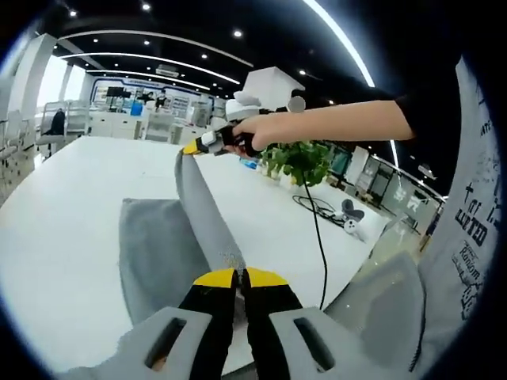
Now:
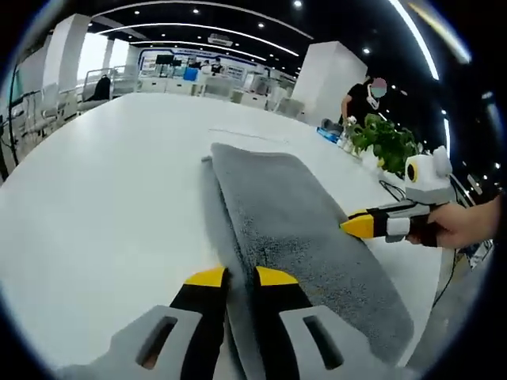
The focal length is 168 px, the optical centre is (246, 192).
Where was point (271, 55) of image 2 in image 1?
[214, 85]
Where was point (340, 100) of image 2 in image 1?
hidden
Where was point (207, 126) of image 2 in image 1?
[134, 173]
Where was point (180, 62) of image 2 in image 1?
[129, 93]
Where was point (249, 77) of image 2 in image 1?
[191, 109]
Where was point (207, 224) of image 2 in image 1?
[122, 235]
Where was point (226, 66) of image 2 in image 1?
[173, 96]
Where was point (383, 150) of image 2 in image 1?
[294, 168]
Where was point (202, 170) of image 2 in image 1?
[124, 207]
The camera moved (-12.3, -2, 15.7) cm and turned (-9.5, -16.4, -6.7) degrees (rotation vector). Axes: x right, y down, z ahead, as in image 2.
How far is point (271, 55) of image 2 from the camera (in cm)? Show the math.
Same point in image 1: (214, 85)
Lens distortion: too large to triangulate
Estimated depth ≈ 442.1 cm
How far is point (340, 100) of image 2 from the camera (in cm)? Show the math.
Same point in image 1: hidden, so can't triangulate
Estimated depth ≈ 271.7 cm
